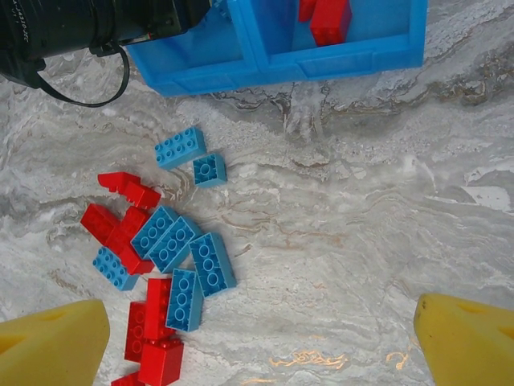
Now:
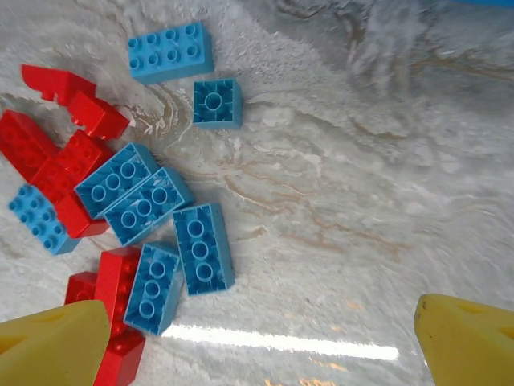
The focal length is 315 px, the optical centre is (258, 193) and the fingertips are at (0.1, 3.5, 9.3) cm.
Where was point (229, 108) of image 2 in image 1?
[215, 171]
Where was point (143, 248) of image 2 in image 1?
[173, 271]
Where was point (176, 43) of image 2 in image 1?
[181, 141]
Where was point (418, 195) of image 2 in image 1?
[344, 198]
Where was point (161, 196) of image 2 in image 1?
[181, 235]
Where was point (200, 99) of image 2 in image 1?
[198, 170]
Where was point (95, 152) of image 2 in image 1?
[141, 217]
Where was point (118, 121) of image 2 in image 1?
[153, 195]
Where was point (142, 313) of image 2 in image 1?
[177, 318]
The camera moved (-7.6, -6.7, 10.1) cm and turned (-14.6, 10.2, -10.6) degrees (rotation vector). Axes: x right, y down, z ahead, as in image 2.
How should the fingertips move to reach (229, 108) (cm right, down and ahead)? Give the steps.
Match in image 1: (215, 171)
Lens distortion: small
With the camera's turn undone = (215, 171) rotated by (14.6, -10.2, 10.6) degrees = (165, 70)
Disparity in x = 165 - 229 = -64 px
Pixels from centre = 165 - 258 = -93 px
Depth = (focal length × move right - pixels from centre × move ahead) / disparity = (315 × (-7.6) - (-93) × 10.1) / (-64) = (-2394 - (-939.3)) / (-64) = -1454.7 / (-64) = 22.7 cm
Right of the camera = (x - centre x) × depth / focal length = (229 - 258) × 22.7 / 315 = -2.1 cm
Down from the camera = (y - centre y) × depth / focal length = (108 - 193) × 22.7 / 315 = -6.1 cm
From the fingertips = (right, down, depth) - fingertips = (-2.1, -6.1, 22.7) - (0.1, 3.5, 9.3) = (-2.2, -9.6, 13.4) cm
Between the fingers? no
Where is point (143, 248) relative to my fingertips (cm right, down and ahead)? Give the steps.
Match in image 1: (173, 271)
Lens distortion: small
With the camera's turn undone = (173, 271) rotated by (14.6, -10.2, 10.6) degrees = (106, 169)
Disparity in y = 169 - 248 = -79 px
Pixels from centre = 169 - 193 = -24 px
Depth = (focal length × move down - pixels from centre × move ahead) / disparity = (315 × (-6.7) - (-24) × 10.1) / (-79) = (-2110.5 - (-242.4)) / (-79) = -1868.1 / (-79) = 23.6 cm
Right of the camera = (x - centre x) × depth / focal length = (143 - 258) × 23.6 / 315 = -8.6 cm
Down from the camera = (y - centre y) × depth / focal length = (248 - 193) × 23.6 / 315 = 4.1 cm
From the fingertips = (right, down, depth) - fingertips = (-8.6, 4.1, 23.6) - (0.1, 3.5, 9.3) = (-8.7, 0.6, 14.3) cm
Between the fingers? no
